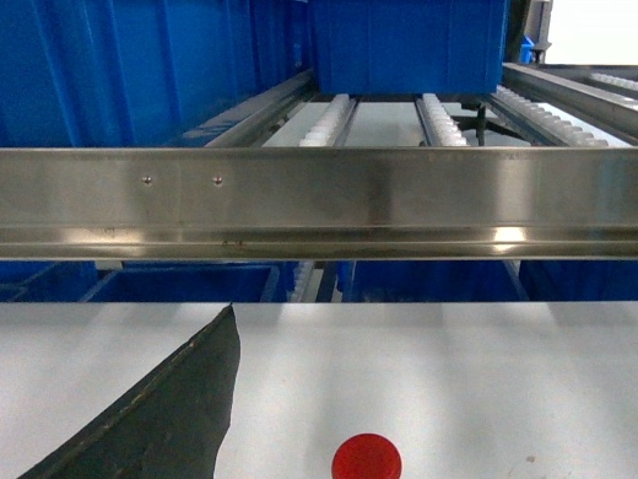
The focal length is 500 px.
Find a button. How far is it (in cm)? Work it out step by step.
Pixel: (365, 467)
Opposite edges: (331, 472), (401, 472)
Span in pixels = 401 - 331 = 70 px
Actual span ~ 3.7 cm
Depth = focal length * actual span / span in pixels = 500 * 3.7 / 70 = 26.4 cm
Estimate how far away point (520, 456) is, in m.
0.35
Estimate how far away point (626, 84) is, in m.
1.09
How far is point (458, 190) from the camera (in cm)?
39.0
